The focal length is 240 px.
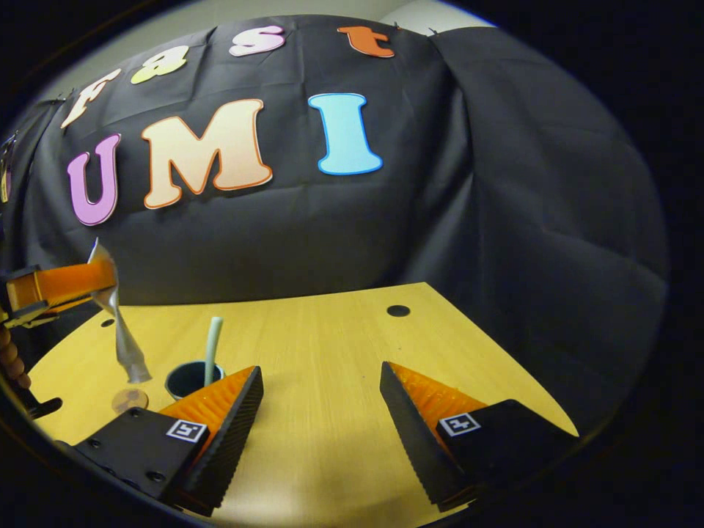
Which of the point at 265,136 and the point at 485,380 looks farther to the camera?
the point at 265,136

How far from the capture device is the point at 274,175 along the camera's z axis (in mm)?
532

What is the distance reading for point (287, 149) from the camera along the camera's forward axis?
519mm

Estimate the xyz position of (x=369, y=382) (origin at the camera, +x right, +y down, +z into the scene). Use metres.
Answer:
(0.032, 0.206, 0.321)

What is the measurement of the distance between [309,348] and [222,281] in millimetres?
358

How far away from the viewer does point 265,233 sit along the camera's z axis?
0.569 meters

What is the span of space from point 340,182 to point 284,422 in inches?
22.88

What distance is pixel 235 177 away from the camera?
50.8 centimetres

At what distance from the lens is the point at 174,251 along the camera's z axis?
52.5cm

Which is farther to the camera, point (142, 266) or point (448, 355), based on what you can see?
point (142, 266)

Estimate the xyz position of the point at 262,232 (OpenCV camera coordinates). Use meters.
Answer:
(-0.228, -0.092, 0.567)

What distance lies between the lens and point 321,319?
1.706 feet

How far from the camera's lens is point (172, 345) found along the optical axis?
1.240 feet

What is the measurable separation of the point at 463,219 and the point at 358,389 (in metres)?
0.595

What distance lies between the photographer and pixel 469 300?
2.391 feet

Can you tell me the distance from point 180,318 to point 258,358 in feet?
1.025

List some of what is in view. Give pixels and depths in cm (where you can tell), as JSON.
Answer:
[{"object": "cup", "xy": [189, 379], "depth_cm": 21.3}, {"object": "toothbrush", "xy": [212, 339], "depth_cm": 22.7}, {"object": "desk", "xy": [327, 352], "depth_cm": 40.1}, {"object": "small round disc", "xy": [130, 400]}]

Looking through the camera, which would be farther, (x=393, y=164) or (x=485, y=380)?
(x=393, y=164)
